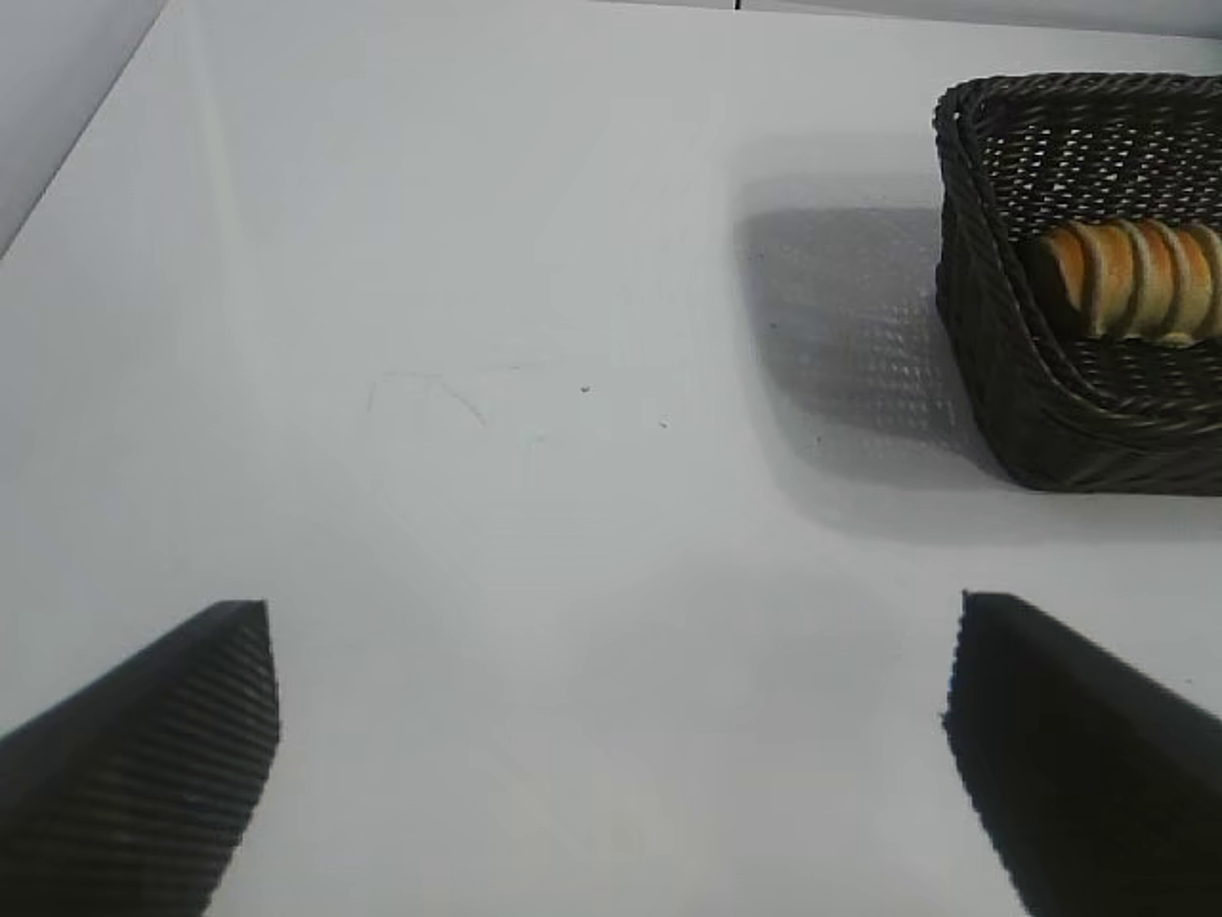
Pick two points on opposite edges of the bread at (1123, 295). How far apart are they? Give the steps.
True size ≈ 6.2 cm
Edge pixels: (1123, 220), (1123, 339)
Size in pixels = 339 - 220 = 119 px
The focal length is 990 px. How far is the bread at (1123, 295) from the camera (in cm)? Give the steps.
Distance from the camera = focal length · true size / size in pixels = 990 · 6.2 / 119 = 51.6 cm
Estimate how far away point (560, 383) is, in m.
0.491
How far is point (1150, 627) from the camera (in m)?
0.423
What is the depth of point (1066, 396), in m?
0.380
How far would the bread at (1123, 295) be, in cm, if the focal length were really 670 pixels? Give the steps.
Distance from the camera = focal length · true size / size in pixels = 670 · 6.2 / 119 = 34.9 cm
